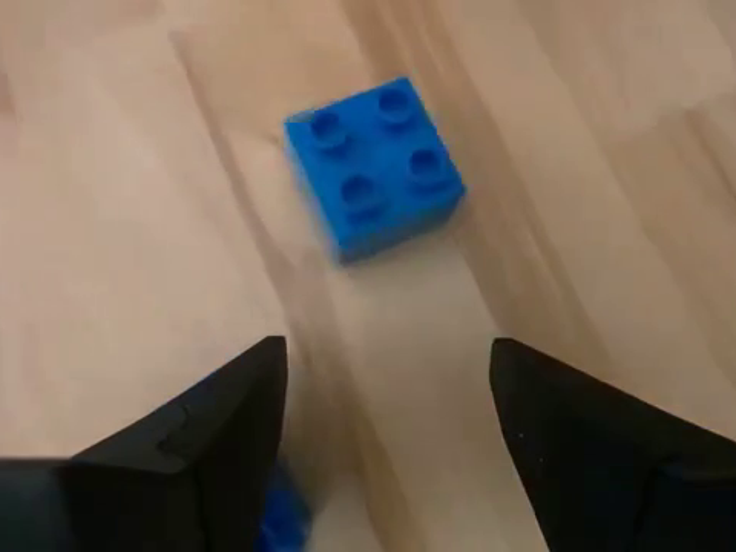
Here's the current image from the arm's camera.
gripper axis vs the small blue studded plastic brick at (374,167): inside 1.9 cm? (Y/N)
N.
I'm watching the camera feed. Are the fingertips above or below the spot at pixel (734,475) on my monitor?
Above.
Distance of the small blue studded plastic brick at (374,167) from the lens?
Approximately 11.4 cm.
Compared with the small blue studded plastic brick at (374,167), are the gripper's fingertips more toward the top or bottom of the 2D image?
Bottom.
